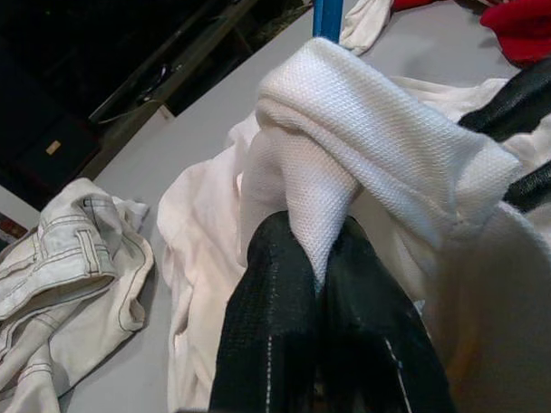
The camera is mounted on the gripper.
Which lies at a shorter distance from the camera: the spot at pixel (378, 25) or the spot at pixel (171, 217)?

spot at pixel (171, 217)

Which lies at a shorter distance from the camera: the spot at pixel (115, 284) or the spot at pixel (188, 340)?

spot at pixel (188, 340)

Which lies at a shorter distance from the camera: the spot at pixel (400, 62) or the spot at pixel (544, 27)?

spot at pixel (544, 27)

